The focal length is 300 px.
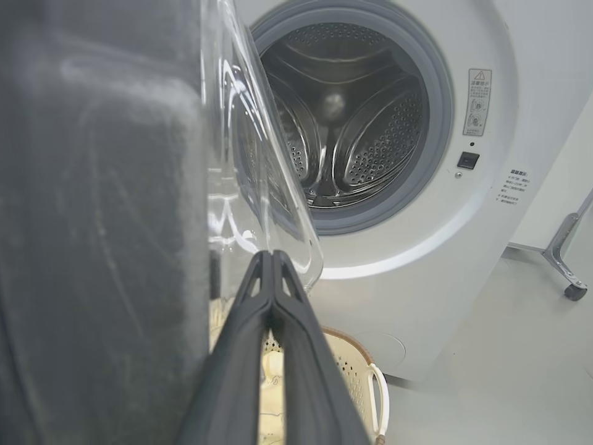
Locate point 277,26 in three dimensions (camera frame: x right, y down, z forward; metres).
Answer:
(-0.024, -0.249, 0.378)

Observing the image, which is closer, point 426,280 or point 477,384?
point 426,280

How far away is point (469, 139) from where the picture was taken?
411 mm

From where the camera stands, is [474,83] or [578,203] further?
[578,203]

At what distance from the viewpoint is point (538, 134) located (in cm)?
38.1

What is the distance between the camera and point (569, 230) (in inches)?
43.34

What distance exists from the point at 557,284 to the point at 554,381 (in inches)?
19.51

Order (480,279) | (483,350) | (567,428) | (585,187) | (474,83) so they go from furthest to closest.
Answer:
(585,187)
(483,350)
(567,428)
(480,279)
(474,83)

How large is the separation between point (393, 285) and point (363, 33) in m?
0.372

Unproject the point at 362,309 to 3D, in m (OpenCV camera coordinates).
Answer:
(0.114, 0.155, 0.555)

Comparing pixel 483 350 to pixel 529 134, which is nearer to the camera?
pixel 529 134

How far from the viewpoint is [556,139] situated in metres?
0.381

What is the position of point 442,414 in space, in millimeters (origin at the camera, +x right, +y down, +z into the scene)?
(278, 368, 608)

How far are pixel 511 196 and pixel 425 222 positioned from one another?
0.359 ft

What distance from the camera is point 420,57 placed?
1.213 ft

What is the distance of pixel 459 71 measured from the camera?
37.6cm

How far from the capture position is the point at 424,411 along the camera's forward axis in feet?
1.990

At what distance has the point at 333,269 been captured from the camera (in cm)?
54.3

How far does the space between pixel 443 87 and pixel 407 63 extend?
53 mm

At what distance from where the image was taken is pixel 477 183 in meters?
0.430

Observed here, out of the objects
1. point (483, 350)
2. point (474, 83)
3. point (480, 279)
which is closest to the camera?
point (474, 83)

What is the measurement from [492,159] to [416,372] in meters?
0.424

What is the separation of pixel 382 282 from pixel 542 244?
0.966m
